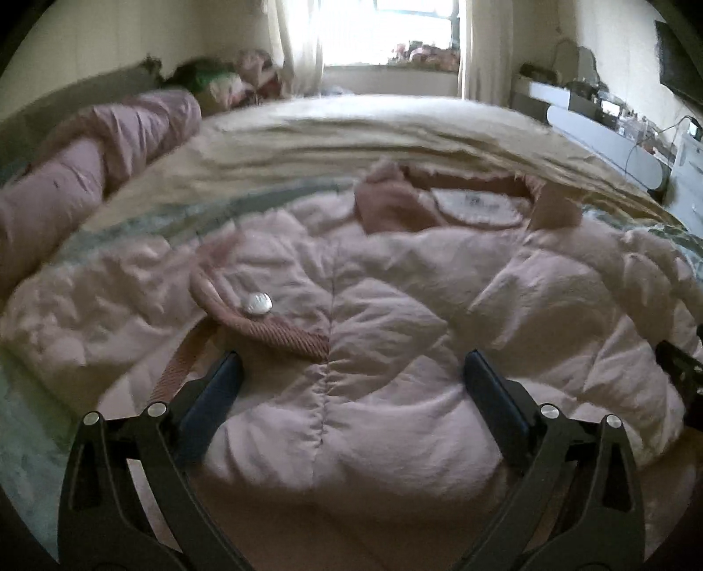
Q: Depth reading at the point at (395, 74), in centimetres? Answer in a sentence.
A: It's 182.7 centimeters away.
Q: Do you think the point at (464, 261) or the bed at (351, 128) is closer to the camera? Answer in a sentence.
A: That would be the point at (464, 261).
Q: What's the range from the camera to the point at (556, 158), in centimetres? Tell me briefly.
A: Depth: 43.0 centimeters.
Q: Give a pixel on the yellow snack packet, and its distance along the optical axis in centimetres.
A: I can't find the yellow snack packet in this picture.
